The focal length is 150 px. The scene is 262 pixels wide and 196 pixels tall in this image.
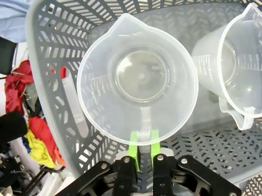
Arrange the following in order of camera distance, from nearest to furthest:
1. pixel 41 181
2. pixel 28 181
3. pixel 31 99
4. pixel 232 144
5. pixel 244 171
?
pixel 244 171
pixel 232 144
pixel 31 99
pixel 41 181
pixel 28 181

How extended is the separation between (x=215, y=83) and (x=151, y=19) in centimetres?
14.2

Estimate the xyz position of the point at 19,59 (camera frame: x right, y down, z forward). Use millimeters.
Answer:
(-1220, -444, 1223)

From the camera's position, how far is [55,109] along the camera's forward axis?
0.414 feet

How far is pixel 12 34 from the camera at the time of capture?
0.688m

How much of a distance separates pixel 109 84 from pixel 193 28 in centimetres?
15.1

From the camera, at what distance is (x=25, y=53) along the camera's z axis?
1.199 m

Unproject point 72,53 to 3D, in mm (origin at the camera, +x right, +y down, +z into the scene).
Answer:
(-76, -59, 171)

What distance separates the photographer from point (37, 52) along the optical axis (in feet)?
0.368

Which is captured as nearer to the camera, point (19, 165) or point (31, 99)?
point (31, 99)

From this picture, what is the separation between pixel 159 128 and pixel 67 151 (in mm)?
92

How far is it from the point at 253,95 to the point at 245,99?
2.3cm

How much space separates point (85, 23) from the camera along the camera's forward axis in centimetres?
18.3

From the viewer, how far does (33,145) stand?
1084mm

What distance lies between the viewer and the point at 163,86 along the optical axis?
0.656 ft

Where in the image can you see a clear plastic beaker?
(139, 78)

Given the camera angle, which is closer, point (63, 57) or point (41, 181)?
point (63, 57)

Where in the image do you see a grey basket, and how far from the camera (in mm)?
(53, 53), 136 mm

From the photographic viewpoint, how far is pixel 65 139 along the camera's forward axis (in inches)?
5.18
